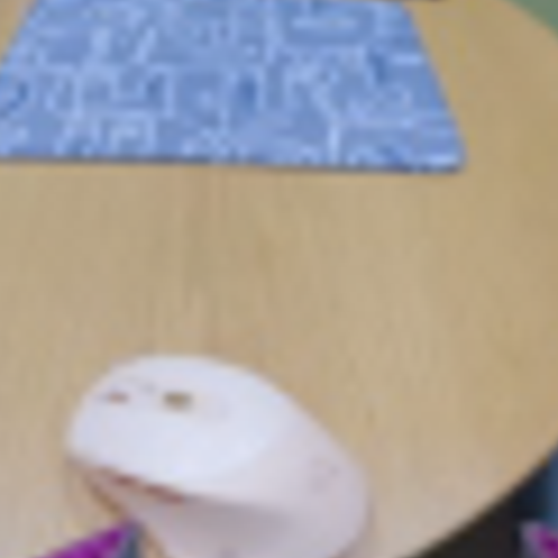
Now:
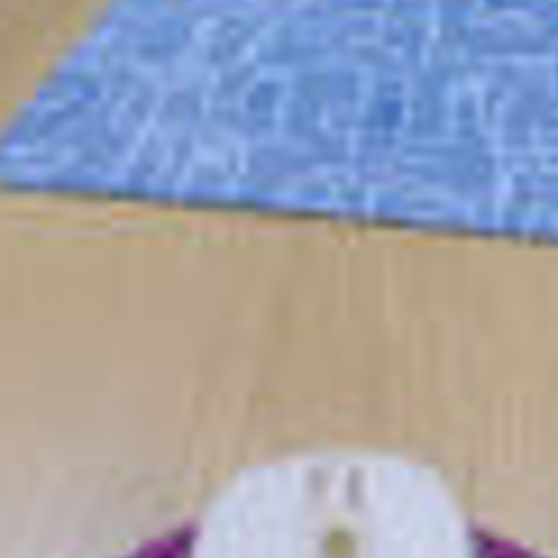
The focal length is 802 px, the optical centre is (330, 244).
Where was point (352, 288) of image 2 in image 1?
[240, 205]
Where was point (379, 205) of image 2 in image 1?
[250, 152]
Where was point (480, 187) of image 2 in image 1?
[318, 138]
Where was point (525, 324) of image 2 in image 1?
[356, 220]
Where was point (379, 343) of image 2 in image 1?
[263, 235]
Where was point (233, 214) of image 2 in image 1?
[151, 165]
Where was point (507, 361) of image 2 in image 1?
[347, 241]
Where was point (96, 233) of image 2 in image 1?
[56, 184]
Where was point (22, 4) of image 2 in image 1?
out of view
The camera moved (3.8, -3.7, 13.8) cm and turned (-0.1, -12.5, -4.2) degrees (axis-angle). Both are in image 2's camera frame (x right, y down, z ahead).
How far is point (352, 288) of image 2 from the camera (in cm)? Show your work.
Match in image 1: (240, 205)
Lens distortion: small
Without the rotation = (240, 205) rotated by (0.1, 12.5, 4.2) degrees = (419, 204)
Parallax in y = 204 - 288 = -84 px
Pixels from centre = 204 - 244 = -40 px
Depth = (focal length * move down - pixels from centre * move ahead) / parallax = (802 * (-3.7) - (-40) * 13.8) / (-84) = (-2967.4 - (-552)) / (-84) = -2415.4 / (-84) = 28.8 cm
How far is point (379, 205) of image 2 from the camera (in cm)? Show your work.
Match in image 1: (250, 152)
Lens distortion: small
Without the rotation = (250, 152) rotated by (0.1, 12.5, 4.2) degrees = (433, 151)
Parallax in x = 433 - 379 = 54 px
Pixels from centre = 433 - 330 = 103 px
Depth = (focal length * move right - pixels from centre * move ahead) / parallax = (802 * 3.8 - 103 * 13.8) / 54 = (3047.6 - 1421.4) / 54 = 1626.2 / 54 = 30.1 cm
